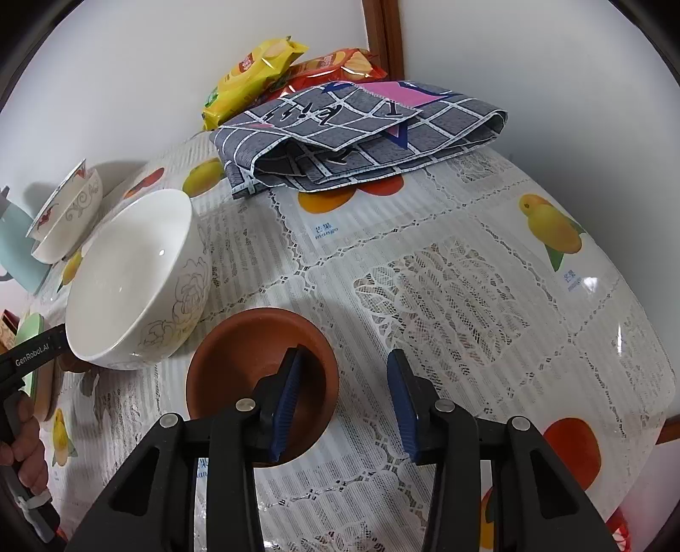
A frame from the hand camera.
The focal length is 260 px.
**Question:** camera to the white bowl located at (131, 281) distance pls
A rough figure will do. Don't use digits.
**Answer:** fifteen centimetres

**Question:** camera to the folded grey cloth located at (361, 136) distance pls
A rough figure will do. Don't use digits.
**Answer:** eighteen centimetres

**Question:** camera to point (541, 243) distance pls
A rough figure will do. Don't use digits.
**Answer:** fourteen centimetres

